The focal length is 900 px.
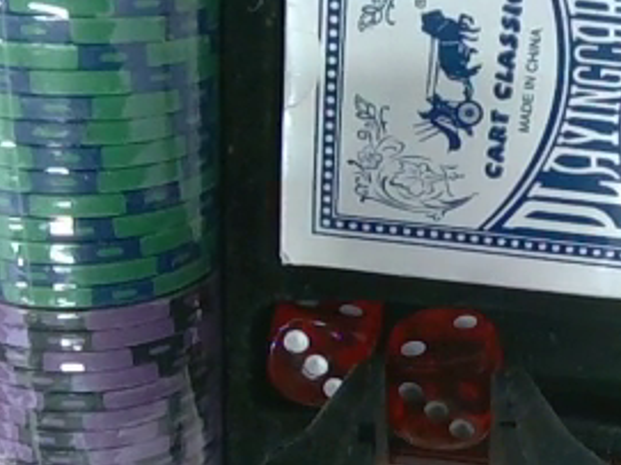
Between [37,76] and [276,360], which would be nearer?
[37,76]

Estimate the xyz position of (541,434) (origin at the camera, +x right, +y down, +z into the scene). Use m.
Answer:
(0.027, 0.024, 0.103)

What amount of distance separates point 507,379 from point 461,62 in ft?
0.152

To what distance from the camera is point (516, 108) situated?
0.127m

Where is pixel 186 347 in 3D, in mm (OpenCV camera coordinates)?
(-19, 18, 142)

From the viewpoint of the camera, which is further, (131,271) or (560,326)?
(560,326)

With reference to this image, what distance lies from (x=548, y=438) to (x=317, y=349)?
0.181 feet

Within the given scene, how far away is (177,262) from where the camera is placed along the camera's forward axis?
0.137 meters

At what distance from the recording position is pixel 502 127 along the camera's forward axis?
12.9cm

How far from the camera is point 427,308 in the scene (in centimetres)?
14.8

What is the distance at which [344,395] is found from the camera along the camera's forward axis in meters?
0.124

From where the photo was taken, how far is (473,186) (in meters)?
0.133

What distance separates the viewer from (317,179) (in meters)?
0.138

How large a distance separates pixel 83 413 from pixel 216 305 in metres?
0.025

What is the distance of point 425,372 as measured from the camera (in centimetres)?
14.7

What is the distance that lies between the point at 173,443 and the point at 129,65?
6.0 cm

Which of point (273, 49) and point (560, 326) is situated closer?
point (273, 49)

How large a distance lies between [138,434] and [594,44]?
89 millimetres

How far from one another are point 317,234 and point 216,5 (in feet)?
0.121

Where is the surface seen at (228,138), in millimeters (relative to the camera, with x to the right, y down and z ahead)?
(-12, -14, 140)

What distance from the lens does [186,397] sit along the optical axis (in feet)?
0.477
